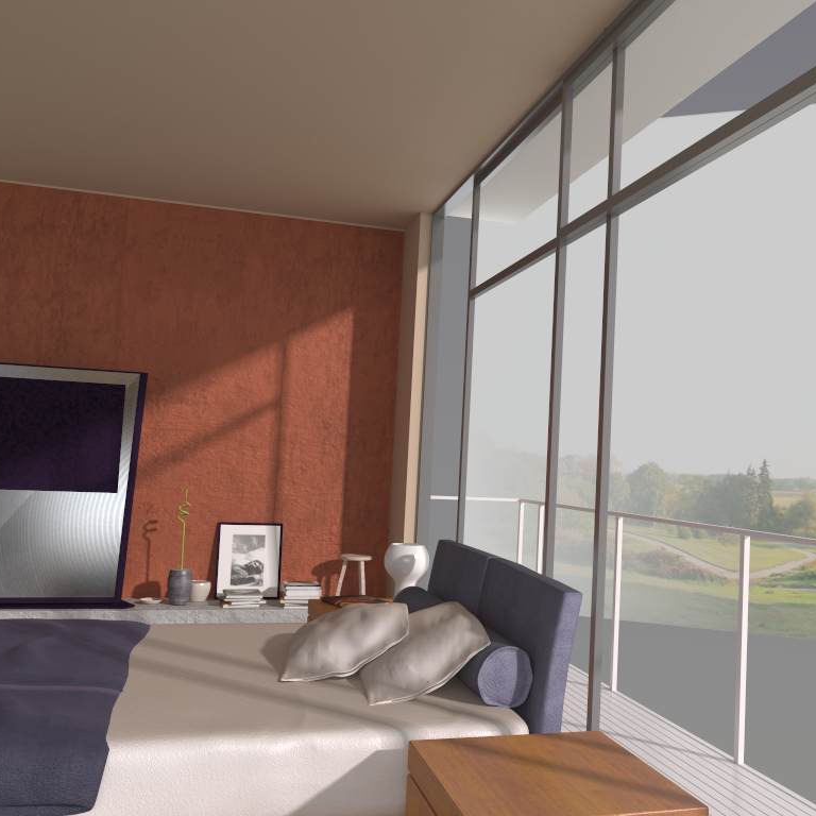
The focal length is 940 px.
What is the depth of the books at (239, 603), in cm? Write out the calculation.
Edges: (221, 604), (263, 601)
Real span ≈ 29.6 cm
Span in the image = sqrt((263 - 221)^2 + (604 - 601)^2) = 42 px
Distance = focal length * real span / span in the image = 940 * 29.6 / 42 = 662.5 cm
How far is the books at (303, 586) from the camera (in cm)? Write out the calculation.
Edges: (281, 587), (320, 587)
Real span ≈ 28.1 cm
Span in the image = 320 - 281 = 39 px
Distance = focal length * real span / span in the image = 940 * 28.1 / 39 = 677.3 cm
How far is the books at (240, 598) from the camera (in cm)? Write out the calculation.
Edges: (225, 597), (263, 597)
Real span ≈ 26.7 cm
Span in the image = 263 - 225 = 38 px
Distance = focal length * real span / span in the image = 940 * 26.7 / 38 = 660.5 cm
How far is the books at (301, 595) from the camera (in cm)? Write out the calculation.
Edges: (283, 597), (320, 593)
Real span ≈ 27.2 cm
Span in the image = sqrt((320 - 283)^2 + (597 - 593)^2) = 37 px
Distance = focal length * real span / span in the image = 940 * 27.2 / 37 = 691.0 cm
